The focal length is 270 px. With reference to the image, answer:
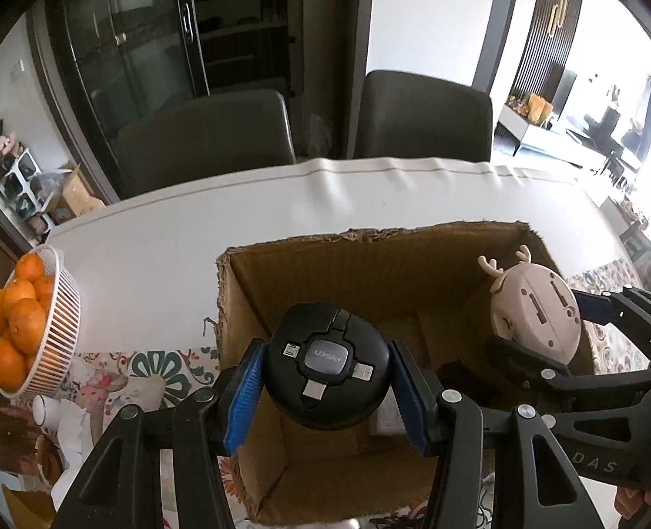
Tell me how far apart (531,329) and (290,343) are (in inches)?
4.73

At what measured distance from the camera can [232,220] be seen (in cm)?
36.7

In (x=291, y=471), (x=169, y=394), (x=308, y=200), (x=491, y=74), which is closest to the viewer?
(x=291, y=471)

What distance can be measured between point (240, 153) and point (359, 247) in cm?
38.0

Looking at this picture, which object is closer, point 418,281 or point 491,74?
point 418,281

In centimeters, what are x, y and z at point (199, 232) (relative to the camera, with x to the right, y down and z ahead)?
(-18.0, -4.7, 35.4)

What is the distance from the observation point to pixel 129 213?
0.38m

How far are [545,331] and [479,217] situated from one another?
33.5 centimetres

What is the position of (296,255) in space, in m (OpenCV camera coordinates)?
(-0.017, -0.005, 0.157)

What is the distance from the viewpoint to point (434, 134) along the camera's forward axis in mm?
581

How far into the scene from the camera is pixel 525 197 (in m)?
0.43

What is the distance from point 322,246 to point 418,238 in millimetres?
61

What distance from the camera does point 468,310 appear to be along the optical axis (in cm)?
27.4

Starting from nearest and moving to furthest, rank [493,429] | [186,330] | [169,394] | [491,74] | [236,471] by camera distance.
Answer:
1. [493,429]
2. [236,471]
3. [169,394]
4. [186,330]
5. [491,74]

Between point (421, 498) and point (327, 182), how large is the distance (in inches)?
16.04

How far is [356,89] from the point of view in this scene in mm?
1049

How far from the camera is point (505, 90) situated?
5.707ft

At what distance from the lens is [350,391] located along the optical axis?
91 mm

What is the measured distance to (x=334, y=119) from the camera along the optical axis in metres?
1.41

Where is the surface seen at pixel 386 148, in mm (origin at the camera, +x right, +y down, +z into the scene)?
(149, -287, 603)

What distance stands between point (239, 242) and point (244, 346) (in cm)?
21.9

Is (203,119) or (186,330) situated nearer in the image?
(186,330)

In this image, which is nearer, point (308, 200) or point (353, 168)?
point (308, 200)
